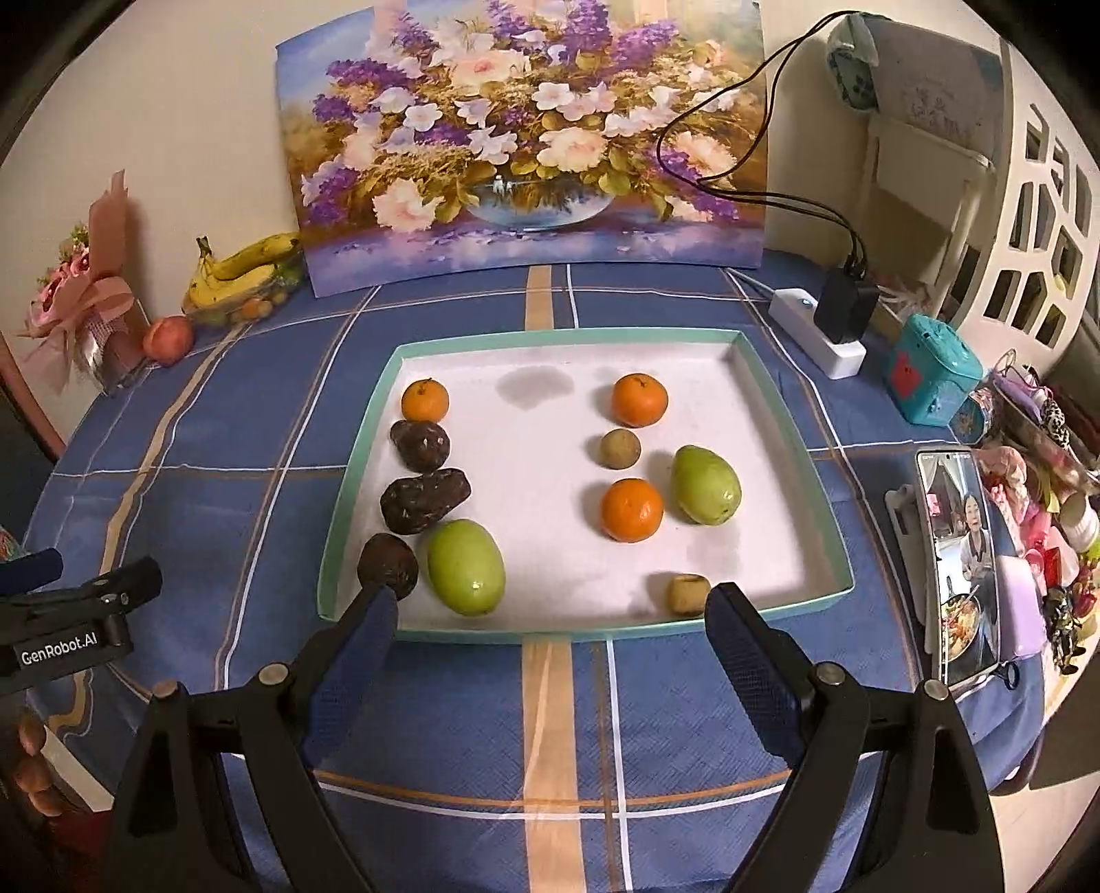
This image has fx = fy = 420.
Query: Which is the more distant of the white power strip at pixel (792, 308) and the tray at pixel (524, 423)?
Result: The white power strip
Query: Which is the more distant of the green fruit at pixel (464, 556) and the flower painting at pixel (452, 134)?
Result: The flower painting
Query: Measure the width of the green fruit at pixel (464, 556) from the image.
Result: Approximately 3.8 cm
